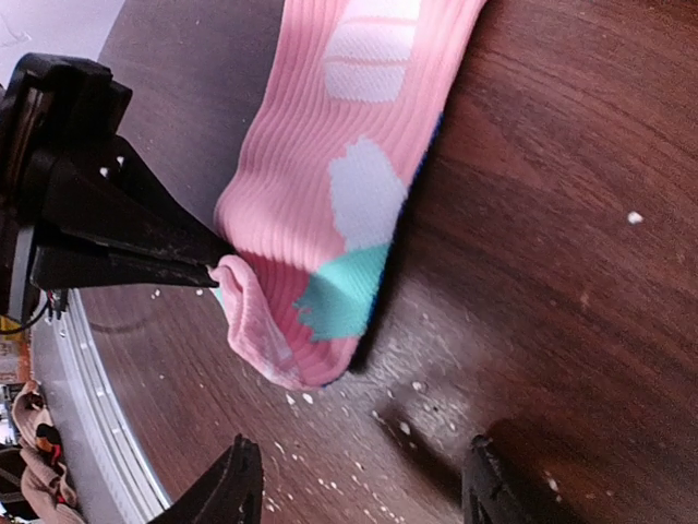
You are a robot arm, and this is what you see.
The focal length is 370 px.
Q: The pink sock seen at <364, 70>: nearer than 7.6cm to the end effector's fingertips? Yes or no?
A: no
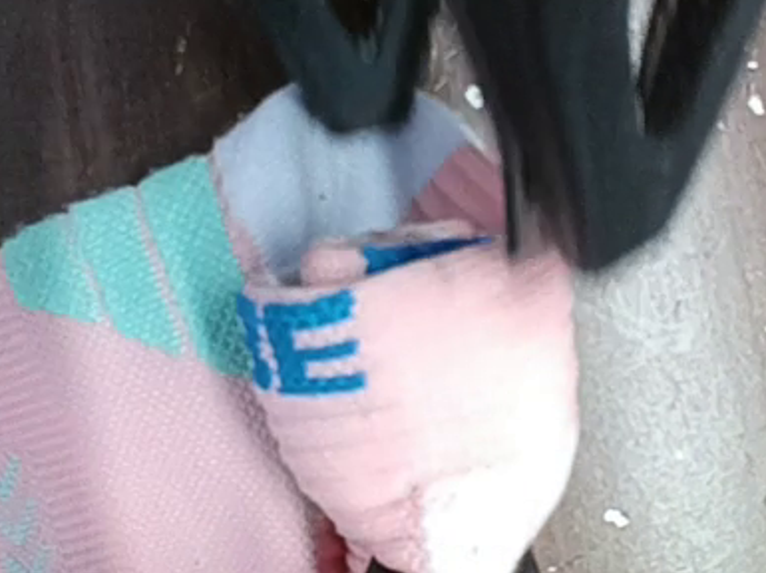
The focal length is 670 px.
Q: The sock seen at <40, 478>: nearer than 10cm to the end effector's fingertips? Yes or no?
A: yes
